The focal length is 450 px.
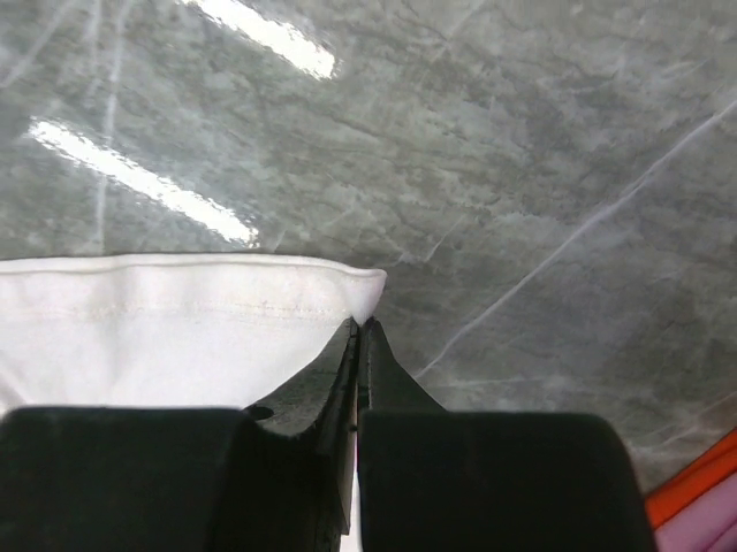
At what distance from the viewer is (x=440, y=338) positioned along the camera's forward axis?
0.17 metres

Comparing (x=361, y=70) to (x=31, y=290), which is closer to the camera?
(x=361, y=70)

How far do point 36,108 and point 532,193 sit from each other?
17.1 centimetres

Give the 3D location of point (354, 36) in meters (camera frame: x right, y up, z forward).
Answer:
(-0.007, 0.073, 0.138)

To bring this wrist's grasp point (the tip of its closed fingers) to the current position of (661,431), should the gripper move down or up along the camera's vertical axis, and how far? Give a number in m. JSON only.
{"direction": "down", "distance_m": 0.046}

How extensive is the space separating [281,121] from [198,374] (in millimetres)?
108

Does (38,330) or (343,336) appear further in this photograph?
(38,330)

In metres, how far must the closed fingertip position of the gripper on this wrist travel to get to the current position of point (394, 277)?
0.03

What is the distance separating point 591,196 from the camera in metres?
0.15

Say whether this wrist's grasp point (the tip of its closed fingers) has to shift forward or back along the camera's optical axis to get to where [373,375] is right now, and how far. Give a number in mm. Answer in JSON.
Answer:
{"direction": "back", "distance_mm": 54}

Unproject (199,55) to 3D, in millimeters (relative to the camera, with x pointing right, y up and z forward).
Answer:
(-57, 70, 143)

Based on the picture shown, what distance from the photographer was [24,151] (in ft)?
0.52

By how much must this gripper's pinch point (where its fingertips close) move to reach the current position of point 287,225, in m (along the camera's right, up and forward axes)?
(-0.027, 0.035, 0.013)

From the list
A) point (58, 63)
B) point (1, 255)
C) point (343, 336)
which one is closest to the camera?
point (343, 336)

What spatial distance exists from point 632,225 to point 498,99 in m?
0.06

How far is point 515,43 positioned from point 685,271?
99 millimetres

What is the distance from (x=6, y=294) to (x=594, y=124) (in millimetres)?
227

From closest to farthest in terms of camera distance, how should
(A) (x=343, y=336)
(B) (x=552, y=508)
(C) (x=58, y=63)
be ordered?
(B) (x=552, y=508) → (A) (x=343, y=336) → (C) (x=58, y=63)

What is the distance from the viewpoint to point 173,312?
0.581ft

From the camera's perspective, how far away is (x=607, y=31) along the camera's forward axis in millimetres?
133

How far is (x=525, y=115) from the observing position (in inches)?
5.64

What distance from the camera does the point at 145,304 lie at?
0.18 m

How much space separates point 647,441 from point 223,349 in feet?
0.58

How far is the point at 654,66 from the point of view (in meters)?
0.14

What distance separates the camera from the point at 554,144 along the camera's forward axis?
146mm

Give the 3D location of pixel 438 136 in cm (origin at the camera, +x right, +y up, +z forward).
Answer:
(2.0, 4.5, 14.7)

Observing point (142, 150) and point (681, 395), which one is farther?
point (681, 395)
